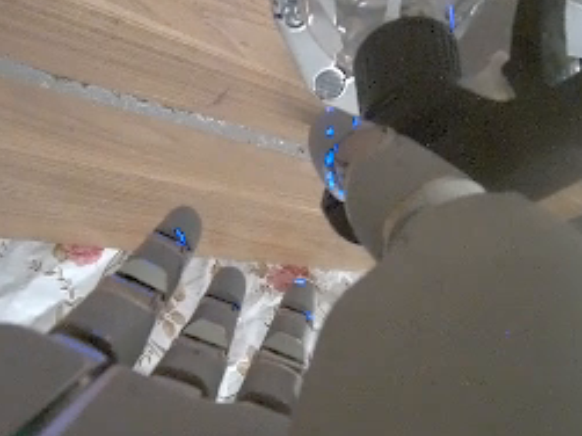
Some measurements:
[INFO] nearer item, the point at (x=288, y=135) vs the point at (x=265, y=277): The point at (x=288, y=135).
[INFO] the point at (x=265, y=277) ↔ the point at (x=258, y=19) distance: 45.3 centimeters.
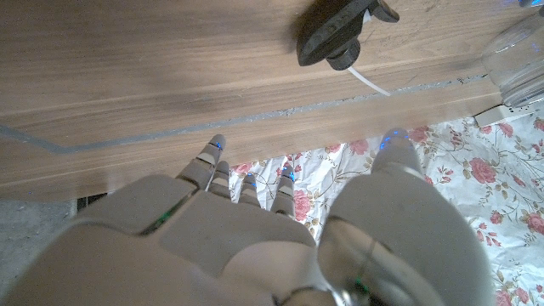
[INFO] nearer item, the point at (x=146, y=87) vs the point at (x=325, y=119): The point at (x=146, y=87).
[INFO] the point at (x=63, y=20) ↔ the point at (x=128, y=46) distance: 3.4 centimeters.
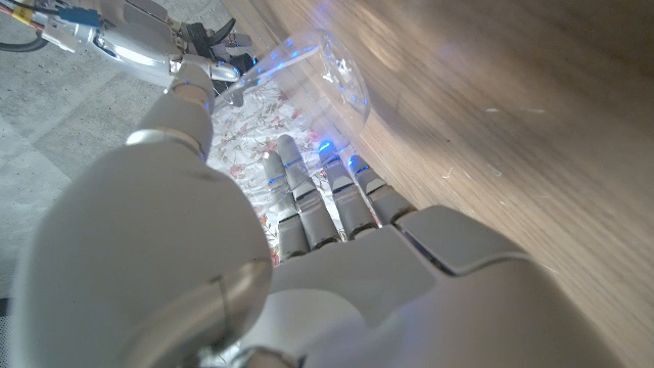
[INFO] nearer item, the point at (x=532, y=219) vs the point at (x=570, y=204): The point at (x=570, y=204).
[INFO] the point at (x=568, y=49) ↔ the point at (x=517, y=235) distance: 10.6 centimeters.
